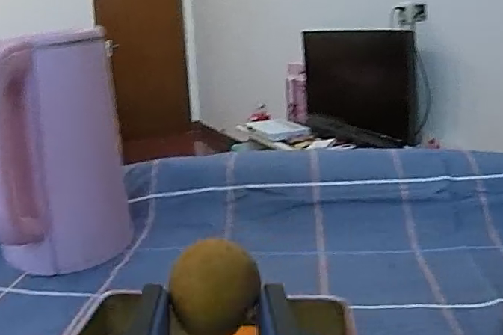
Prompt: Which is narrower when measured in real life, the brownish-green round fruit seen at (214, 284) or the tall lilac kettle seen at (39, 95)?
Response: brownish-green round fruit

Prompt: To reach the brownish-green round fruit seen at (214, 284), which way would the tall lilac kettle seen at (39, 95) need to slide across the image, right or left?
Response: right

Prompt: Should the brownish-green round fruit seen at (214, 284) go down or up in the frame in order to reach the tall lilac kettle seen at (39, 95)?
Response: up

